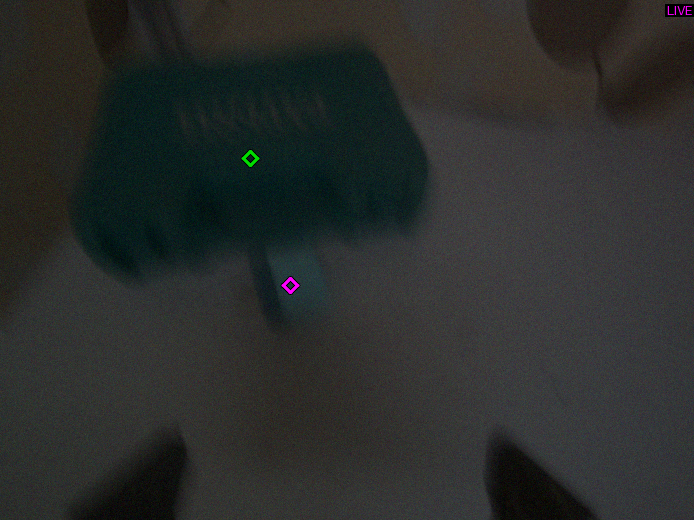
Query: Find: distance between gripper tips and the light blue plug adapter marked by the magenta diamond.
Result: I estimate 0.119 meters.
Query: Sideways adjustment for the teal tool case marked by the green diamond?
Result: Roughly 0.061 meters left for the teal tool case marked by the green diamond.
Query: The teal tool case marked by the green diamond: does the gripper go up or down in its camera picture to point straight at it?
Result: Looks like up.
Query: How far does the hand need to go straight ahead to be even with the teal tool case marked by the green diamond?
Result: 0.168 meters.
